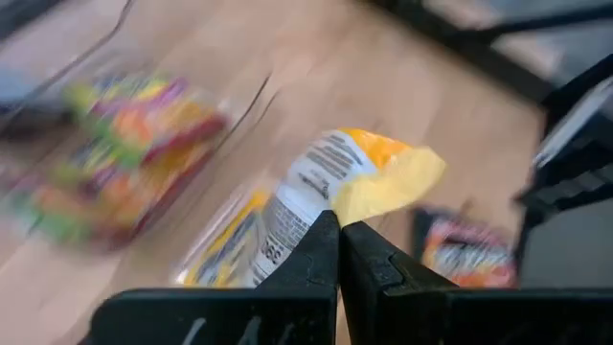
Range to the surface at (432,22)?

about 564 mm

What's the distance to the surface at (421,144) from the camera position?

about 474 mm

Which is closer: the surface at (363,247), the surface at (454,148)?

the surface at (363,247)

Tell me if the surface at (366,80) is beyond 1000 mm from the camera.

no

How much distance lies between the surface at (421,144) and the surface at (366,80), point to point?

about 135 mm

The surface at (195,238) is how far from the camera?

about 349 mm

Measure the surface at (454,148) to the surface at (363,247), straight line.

about 464 mm

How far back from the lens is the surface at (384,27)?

about 558 mm

